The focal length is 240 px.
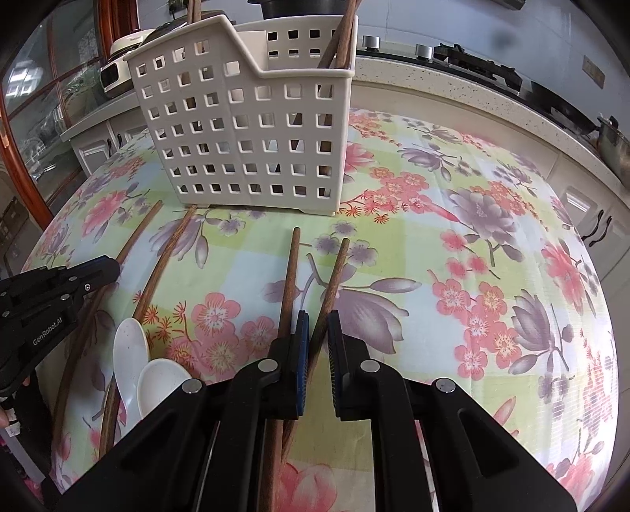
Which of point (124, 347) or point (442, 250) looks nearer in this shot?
point (124, 347)

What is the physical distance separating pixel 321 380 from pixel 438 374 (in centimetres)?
6.5

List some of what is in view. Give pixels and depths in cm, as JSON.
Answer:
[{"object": "basket", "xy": [252, 130], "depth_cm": 13.0}]

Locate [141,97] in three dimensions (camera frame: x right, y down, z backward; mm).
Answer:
(-121, -113, -105)

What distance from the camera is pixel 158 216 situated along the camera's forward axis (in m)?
0.193

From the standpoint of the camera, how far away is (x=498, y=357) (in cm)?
11.3

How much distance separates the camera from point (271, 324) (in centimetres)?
13.3

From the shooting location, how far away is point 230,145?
0.140 m

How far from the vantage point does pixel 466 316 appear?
131mm

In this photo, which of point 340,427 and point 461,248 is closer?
point 340,427

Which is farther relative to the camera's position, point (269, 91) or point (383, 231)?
point (383, 231)

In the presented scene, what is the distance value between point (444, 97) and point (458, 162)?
5.50 inches

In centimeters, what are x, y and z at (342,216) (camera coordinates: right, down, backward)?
(2.0, -3.4, -18.5)

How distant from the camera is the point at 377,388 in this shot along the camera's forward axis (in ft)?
0.213

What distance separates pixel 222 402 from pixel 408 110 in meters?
0.432

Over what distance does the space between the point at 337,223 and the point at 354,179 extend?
6.4 cm

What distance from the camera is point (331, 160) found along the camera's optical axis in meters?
0.142

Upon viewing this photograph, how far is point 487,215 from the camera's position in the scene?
0.625ft
